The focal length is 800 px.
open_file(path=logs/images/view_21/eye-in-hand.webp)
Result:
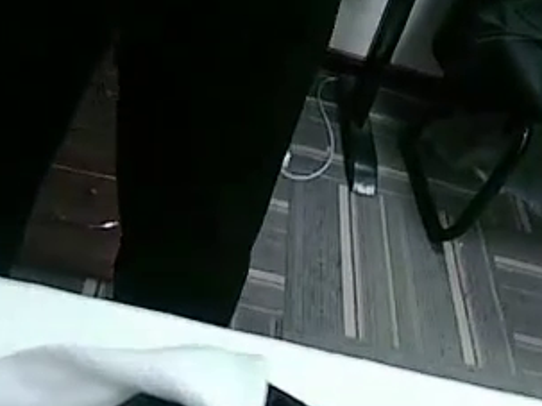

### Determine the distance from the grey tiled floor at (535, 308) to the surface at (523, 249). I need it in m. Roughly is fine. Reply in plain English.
Straight-line distance, the grey tiled floor at (535, 308) to the surface at (523, 249): 0.2 m.

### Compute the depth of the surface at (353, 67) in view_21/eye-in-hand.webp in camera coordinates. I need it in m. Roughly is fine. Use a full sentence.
The range from the camera to the surface at (353, 67) in view_21/eye-in-hand.webp is 2.1 m.

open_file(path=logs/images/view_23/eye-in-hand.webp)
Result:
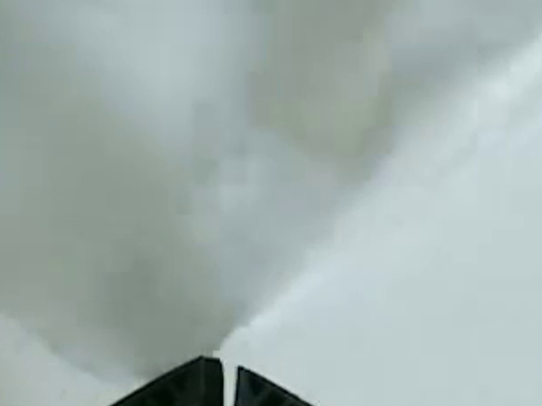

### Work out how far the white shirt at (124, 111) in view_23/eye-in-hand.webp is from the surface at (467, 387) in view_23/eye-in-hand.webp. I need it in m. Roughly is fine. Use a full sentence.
The straight-line distance between the white shirt at (124, 111) in view_23/eye-in-hand.webp and the surface at (467, 387) in view_23/eye-in-hand.webp is 0.1 m.

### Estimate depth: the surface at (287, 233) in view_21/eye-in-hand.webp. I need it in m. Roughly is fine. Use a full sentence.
In camera coordinates, the surface at (287, 233) in view_21/eye-in-hand.webp has a depth of 1.7 m.

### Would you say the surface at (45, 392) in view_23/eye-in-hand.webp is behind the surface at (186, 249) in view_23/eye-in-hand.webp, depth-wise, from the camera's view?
yes

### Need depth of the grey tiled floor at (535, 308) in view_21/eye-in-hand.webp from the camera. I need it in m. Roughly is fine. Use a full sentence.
The z-distance from the camera to the grey tiled floor at (535, 308) in view_21/eye-in-hand.webp is 1.7 m.

